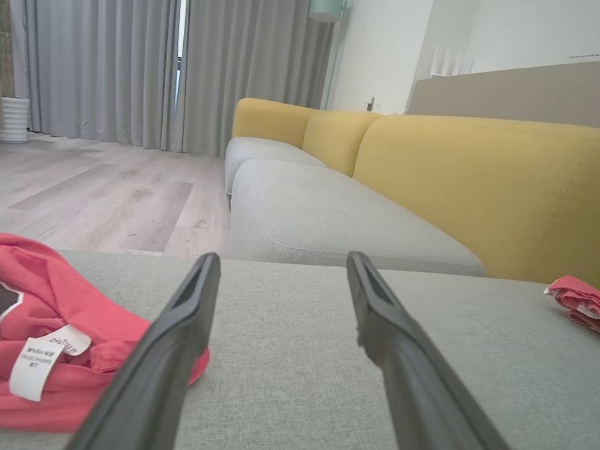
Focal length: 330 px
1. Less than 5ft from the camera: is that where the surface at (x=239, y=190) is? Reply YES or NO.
YES
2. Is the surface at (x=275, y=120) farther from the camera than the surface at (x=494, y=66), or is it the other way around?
surface at (x=275, y=120)
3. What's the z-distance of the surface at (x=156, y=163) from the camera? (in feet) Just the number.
8.8
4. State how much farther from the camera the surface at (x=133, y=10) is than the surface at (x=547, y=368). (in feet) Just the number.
8.7
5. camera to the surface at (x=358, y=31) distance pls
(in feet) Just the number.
9.1
